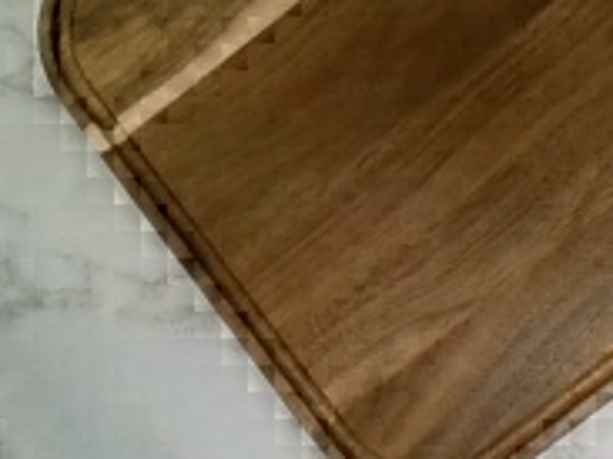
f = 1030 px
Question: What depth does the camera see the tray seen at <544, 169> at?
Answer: The tray seen at <544, 169> sits about 44.1 cm away.

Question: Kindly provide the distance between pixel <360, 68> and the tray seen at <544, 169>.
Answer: I get 9.5 cm.

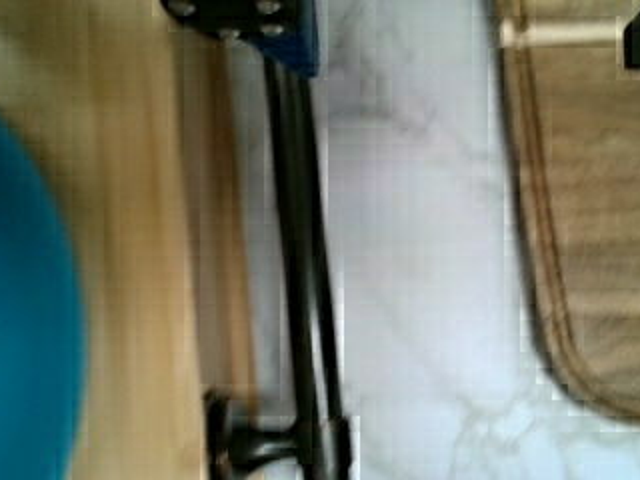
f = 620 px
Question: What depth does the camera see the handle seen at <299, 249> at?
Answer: The handle seen at <299, 249> sits about 27.0 cm away.

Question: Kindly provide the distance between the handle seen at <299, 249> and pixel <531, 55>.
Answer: I get 18.9 cm.

